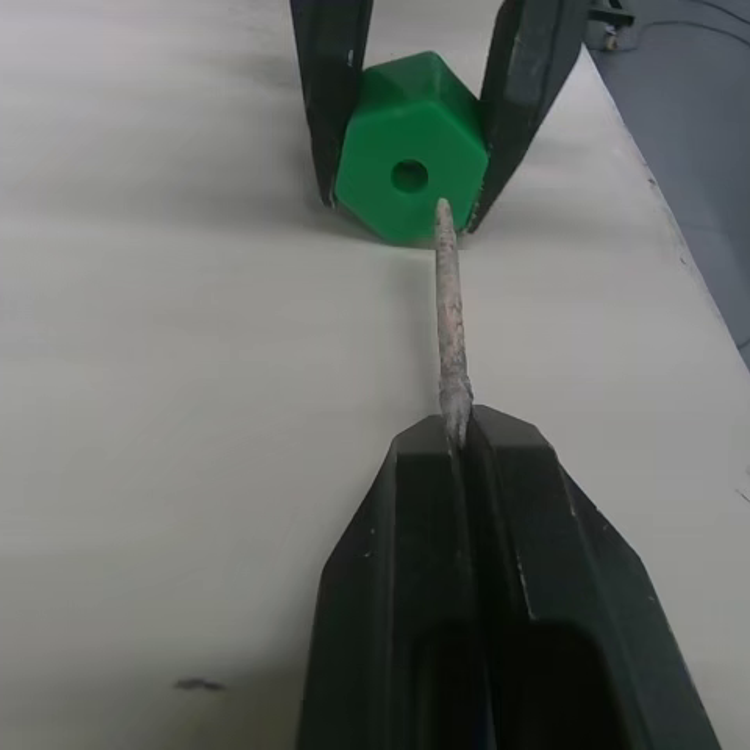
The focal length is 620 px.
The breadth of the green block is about 2.8 centimeters.
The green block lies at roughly 12.0 centimeters from the camera.
